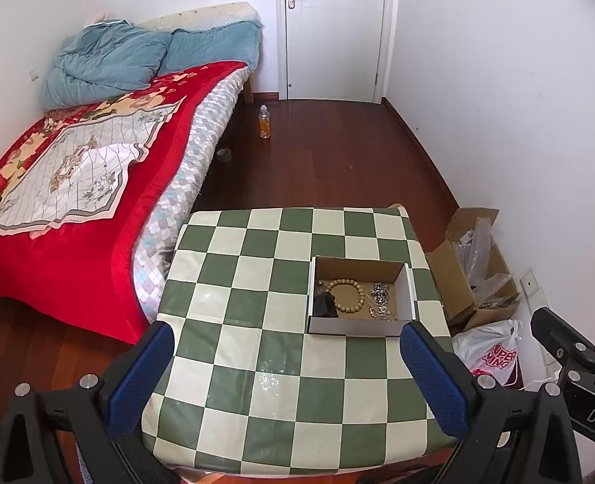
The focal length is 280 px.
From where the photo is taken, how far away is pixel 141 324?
0.57 meters

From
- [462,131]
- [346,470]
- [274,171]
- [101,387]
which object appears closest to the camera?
[101,387]

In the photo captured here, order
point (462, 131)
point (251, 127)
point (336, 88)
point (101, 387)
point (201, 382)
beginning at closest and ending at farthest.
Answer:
point (101, 387)
point (201, 382)
point (462, 131)
point (251, 127)
point (336, 88)

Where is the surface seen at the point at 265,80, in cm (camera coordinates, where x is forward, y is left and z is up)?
(202.4, 25.8, 135.5)

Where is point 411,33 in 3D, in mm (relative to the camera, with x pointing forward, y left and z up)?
(1374, -809, 1433)

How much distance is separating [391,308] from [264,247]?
0.29 metres

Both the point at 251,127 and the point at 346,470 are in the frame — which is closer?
the point at 346,470

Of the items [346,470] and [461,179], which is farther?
[461,179]

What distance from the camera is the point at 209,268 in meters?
0.54

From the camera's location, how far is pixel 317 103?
2109 mm

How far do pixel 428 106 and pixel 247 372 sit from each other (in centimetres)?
170.7

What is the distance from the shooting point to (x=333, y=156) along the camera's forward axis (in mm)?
1570

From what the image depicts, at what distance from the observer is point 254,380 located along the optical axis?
402mm

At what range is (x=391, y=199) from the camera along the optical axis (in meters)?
1.34

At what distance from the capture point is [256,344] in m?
0.44

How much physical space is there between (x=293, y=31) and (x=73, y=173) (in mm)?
1859

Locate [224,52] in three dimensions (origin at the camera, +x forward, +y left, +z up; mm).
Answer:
(1520, 487, 1309)

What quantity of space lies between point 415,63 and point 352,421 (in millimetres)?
1978

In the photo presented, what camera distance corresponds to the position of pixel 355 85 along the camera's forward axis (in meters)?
2.06

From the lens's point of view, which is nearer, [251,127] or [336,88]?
[251,127]

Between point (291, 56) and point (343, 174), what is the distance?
1.22 meters

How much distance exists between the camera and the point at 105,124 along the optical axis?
991 mm

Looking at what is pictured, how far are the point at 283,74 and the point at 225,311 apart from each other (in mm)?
2128
